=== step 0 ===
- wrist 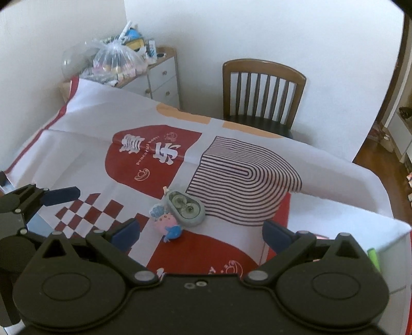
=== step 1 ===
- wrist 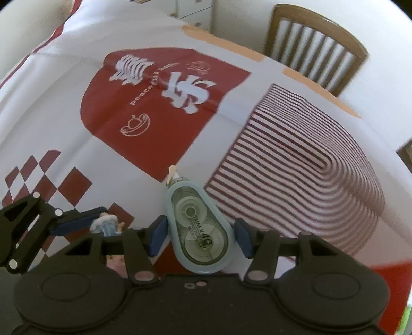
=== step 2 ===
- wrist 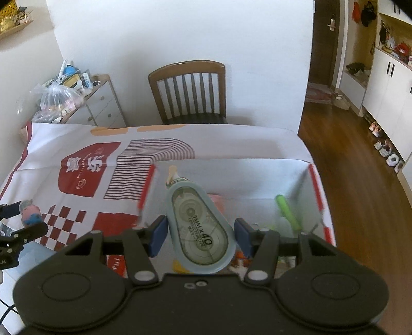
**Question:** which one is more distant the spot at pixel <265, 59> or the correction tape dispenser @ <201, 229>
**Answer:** The spot at pixel <265, 59>

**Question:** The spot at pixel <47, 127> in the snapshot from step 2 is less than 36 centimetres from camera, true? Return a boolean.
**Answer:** False

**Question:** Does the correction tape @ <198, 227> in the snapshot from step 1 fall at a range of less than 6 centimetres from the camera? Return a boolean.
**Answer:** False

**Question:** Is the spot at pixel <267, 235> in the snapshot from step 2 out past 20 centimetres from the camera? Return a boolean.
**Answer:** False

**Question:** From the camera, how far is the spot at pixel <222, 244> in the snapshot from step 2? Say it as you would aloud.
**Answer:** Twelve centimetres

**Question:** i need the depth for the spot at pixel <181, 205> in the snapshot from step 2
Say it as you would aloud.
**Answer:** Fourteen centimetres

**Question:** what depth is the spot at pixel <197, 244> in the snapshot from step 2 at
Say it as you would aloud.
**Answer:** Twelve centimetres

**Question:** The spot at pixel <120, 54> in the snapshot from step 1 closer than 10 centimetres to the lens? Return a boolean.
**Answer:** False

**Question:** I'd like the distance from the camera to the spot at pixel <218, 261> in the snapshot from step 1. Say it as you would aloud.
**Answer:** Twelve centimetres

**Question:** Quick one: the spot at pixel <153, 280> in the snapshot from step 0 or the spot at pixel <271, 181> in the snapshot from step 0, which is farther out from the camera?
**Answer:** The spot at pixel <271, 181> in the snapshot from step 0

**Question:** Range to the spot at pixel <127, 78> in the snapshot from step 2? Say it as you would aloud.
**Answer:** One hundred seven centimetres

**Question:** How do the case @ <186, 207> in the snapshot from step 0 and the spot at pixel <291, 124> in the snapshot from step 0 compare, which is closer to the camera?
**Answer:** The case @ <186, 207> in the snapshot from step 0

